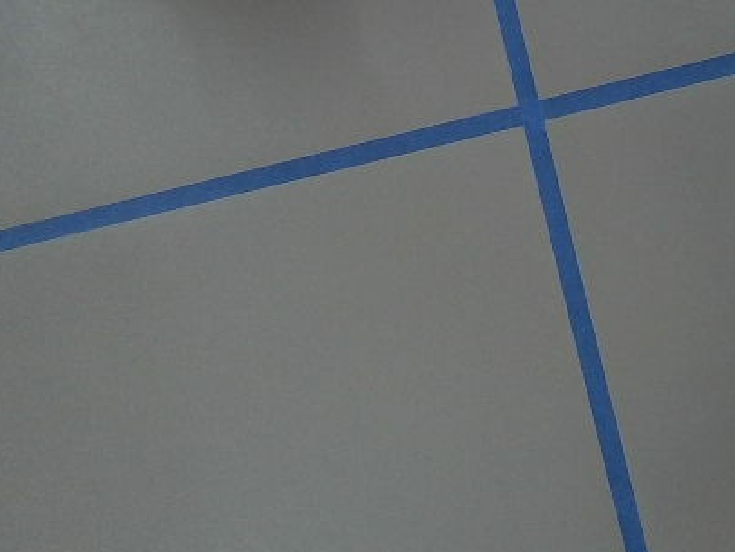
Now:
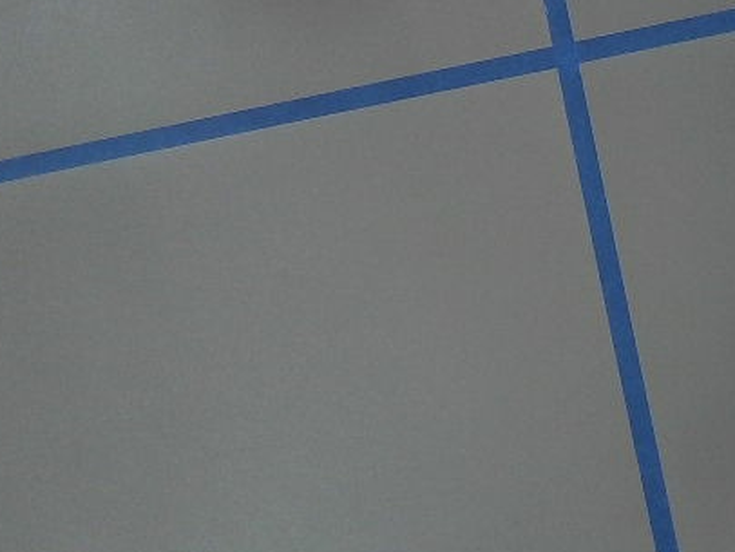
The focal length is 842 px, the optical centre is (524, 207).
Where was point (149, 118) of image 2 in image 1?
[136, 186]
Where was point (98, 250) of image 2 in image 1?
[91, 314]
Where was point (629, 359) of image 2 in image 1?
[602, 402]
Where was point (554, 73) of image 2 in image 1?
[521, 130]
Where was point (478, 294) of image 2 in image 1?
[455, 344]
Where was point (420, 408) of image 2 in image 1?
[403, 456]
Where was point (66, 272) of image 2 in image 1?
[60, 336]
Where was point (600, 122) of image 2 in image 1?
[566, 175]
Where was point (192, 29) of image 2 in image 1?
[176, 101]
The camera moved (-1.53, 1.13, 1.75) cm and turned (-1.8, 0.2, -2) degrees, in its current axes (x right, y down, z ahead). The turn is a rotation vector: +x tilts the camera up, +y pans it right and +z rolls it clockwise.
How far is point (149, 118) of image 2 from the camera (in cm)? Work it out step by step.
Same point in image 1: (136, 186)
Lens distortion: small
With the camera's turn undone = (136, 186) rotated by (1.8, -0.2, 2) degrees = (133, 146)
Parallax in y = 146 − 118 = 28 px
Pixels from centre = 146 − 207 = -61 px
Depth = (focal length × move down − pixels from centre × move ahead) / parallax = (842 × 1.13 − (-61) × 1.75) / 28 = (951.46 − (-106.75)) / 28 = 1058.21 / 28 = 37.8 cm
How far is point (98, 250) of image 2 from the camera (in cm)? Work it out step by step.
Same point in image 1: (91, 314)
Lens distortion: small
With the camera's turn undone = (91, 314) rotated by (1.8, -0.2, 2) degrees = (86, 272)
Parallax in y = 272 − 250 = 22 px
Pixels from centre = 272 − 207 = 65 px
Depth = (focal length × move down − pixels from centre × move ahead) / parallax = (842 × 1.13 − 65 × 1.75) / 22 = (951.46 − 113.75) / 22 = 837.71 / 22 = 38.1 cm
